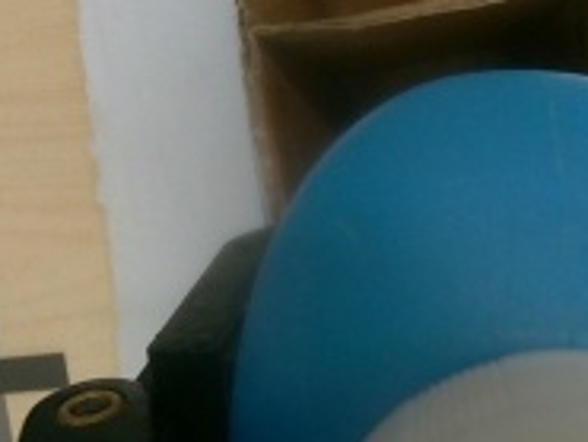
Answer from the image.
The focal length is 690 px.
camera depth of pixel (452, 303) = 0.066 m
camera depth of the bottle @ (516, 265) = 0.066 m
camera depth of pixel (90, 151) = 0.395 m
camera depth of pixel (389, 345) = 0.067 m
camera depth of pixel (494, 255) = 0.067 m
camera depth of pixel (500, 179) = 0.072 m
